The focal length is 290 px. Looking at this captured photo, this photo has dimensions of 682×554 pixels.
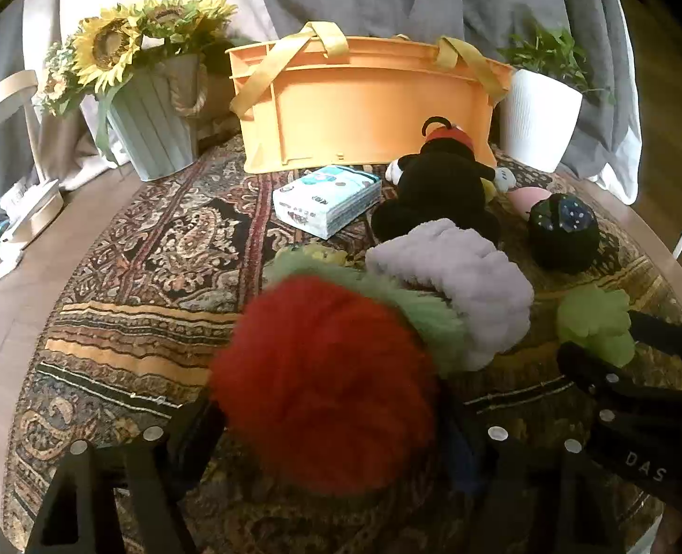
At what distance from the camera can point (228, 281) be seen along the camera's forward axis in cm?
17.2

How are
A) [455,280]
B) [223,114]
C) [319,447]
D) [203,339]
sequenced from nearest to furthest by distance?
[319,447], [455,280], [203,339], [223,114]

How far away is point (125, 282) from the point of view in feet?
0.574

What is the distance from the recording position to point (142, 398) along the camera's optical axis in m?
0.112

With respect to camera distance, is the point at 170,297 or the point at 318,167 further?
the point at 318,167

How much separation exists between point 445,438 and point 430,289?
0.061m

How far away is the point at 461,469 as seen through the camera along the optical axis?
64 millimetres

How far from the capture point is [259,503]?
0.273ft

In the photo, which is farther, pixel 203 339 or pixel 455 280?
pixel 203 339

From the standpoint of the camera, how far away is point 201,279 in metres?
0.174

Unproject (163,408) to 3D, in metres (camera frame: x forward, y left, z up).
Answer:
(0.110, 0.086, -0.063)

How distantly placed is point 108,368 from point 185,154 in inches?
12.37

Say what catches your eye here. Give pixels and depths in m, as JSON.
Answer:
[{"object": "tissue pack", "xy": [327, 198], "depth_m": 0.192}, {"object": "fluffy red plush", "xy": [327, 394], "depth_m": 0.072}, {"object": "lilac plush", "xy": [463, 280], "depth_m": 0.105}, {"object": "white planter", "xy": [539, 116], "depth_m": 0.298}, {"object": "orange basket", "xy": [364, 108], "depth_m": 0.249}, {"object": "sunflower pot", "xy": [154, 116], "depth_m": 0.258}]

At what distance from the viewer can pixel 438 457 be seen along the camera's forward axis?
3.88 inches

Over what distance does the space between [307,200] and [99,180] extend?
51.3 centimetres

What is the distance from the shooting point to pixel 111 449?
0.053 meters

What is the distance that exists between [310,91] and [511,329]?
0.825 ft

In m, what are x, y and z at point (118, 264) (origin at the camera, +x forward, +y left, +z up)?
(0.192, 0.188, 0.015)
